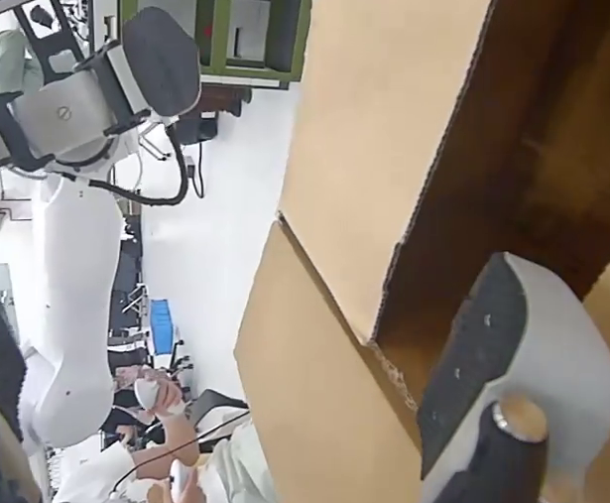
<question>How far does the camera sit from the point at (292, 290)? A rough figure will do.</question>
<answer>27cm from the camera.</answer>
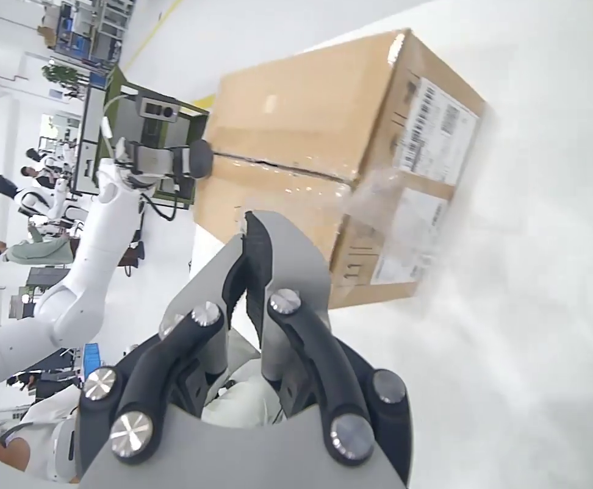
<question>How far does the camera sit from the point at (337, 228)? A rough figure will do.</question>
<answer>25cm from the camera.</answer>
